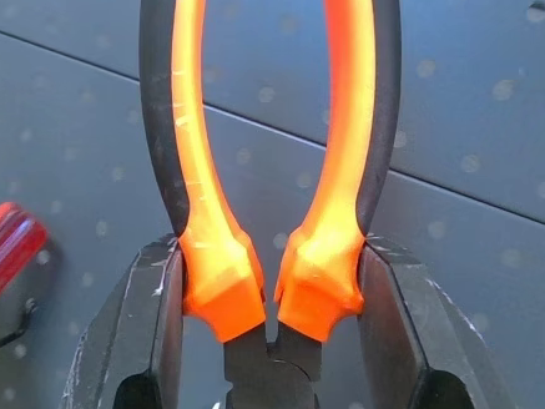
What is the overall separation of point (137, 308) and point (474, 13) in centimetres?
14.9

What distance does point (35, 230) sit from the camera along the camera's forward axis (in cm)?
19.0

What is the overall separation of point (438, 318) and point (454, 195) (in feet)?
0.27

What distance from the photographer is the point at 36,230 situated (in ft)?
0.63

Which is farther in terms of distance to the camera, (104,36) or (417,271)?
(104,36)

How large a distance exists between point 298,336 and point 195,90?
6.6 centimetres

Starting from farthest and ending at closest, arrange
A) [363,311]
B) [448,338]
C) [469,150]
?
[469,150]
[363,311]
[448,338]

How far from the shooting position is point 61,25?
200 mm

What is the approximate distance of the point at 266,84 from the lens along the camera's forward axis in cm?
18.5

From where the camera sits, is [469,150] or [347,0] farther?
[469,150]

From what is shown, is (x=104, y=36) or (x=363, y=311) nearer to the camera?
(x=363, y=311)

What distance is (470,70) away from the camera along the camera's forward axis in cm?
17.3

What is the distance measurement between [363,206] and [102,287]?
0.13 metres

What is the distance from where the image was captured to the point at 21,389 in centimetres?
21.8

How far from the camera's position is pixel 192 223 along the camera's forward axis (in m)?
0.12

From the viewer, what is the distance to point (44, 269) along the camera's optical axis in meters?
0.21

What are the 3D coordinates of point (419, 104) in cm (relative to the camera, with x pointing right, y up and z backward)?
(5.0, 3.5, -17.5)

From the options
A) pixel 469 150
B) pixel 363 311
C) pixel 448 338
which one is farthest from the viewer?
pixel 469 150

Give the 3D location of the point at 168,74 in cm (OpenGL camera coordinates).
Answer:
(-2.4, 3.0, -11.3)

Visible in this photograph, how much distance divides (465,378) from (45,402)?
0.20 metres

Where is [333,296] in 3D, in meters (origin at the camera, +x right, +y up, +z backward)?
(0.015, -0.022, -0.121)

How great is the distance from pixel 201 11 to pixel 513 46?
0.11m

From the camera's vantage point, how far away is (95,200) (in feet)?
0.66
